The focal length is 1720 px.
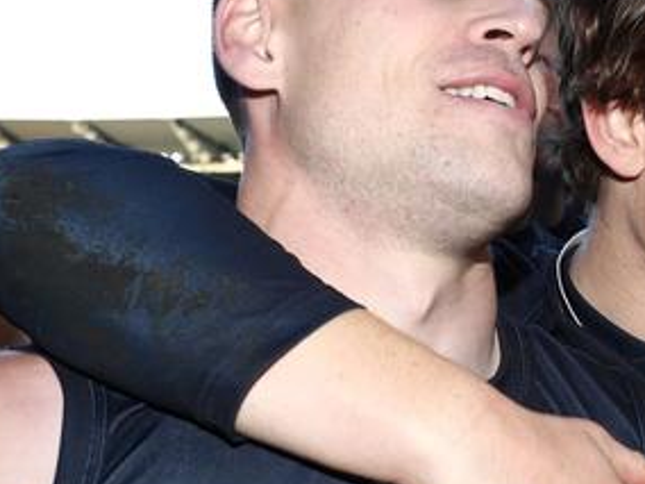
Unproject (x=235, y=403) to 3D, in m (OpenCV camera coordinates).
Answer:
(-0.08, 0.16, 1.68)

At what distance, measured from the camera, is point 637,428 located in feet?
6.48

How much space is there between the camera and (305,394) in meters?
1.68

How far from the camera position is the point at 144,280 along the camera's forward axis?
1.75 m

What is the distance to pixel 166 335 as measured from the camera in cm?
170

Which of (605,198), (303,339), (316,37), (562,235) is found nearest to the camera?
(303,339)

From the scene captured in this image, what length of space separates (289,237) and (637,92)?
808mm

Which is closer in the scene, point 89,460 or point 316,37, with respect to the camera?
point 89,460

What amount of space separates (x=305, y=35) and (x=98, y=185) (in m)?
0.40

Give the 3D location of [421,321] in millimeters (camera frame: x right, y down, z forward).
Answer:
(116, 94, 2023)

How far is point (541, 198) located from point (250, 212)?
114 cm

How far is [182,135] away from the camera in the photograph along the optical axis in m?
36.4

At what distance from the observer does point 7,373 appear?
180cm

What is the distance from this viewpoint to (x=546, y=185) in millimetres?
3082

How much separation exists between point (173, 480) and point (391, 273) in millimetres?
409

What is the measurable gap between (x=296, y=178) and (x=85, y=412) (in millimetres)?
448

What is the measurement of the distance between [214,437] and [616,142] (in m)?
1.08

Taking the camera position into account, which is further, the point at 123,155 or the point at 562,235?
the point at 562,235

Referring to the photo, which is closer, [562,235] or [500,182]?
[500,182]

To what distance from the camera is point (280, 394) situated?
169 cm

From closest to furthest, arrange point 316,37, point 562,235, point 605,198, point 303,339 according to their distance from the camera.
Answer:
point 303,339, point 316,37, point 605,198, point 562,235

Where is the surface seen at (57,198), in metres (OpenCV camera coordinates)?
(-0.28, -0.05, 1.84)

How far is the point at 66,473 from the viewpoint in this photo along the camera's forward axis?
1726mm
